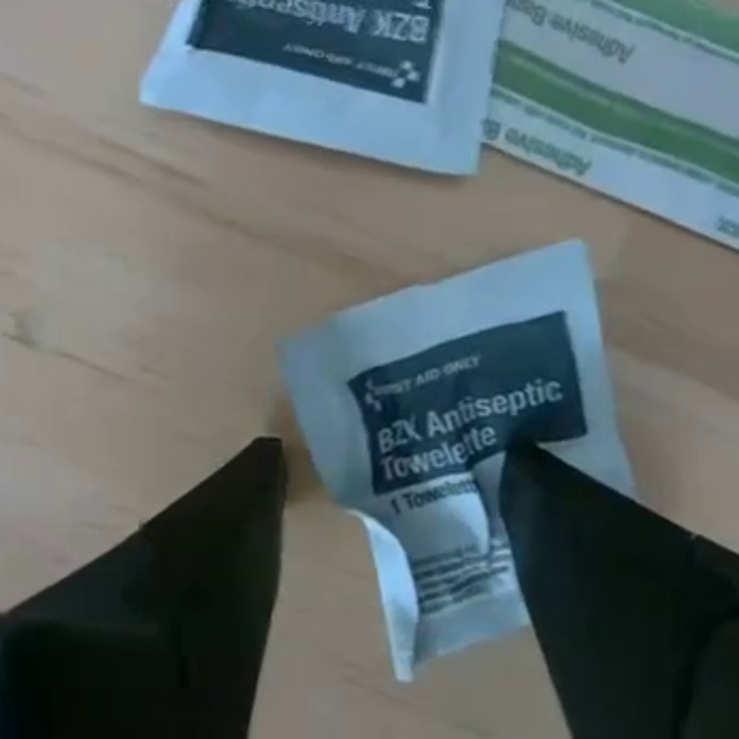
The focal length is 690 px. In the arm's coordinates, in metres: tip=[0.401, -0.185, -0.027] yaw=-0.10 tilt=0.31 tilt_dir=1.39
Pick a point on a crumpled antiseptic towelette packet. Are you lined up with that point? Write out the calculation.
Crumpled antiseptic towelette packet: pixel (467, 433)
Going straight down, the gripper lands at: (410, 481)
Error right in the image ~ 0.008 m
Error up in the image ~ 0.007 m
Image right, in the arm's axes = (cos(yaw), sin(yaw)) = (cos(-0.10), sin(-0.10)) = (0.995, -0.100)
Image up, in the arm's axes = (-sin(yaw), cos(yaw)) = (0.100, 0.995)
Move = error right * image right + error up * image up = 0.008 * (0.995, -0.100) + 0.007 * (0.100, 0.995) = (0.009, 0.006) m
Target = tip + move = (0.401, -0.185) + (0.009, 0.006) = (0.410, -0.179) m
Length of the move = sqrt(0.009**2 + 0.006**2) = 0.011 m
Lined up (within 0.02 m)? 0.011 < 0.02, so yes
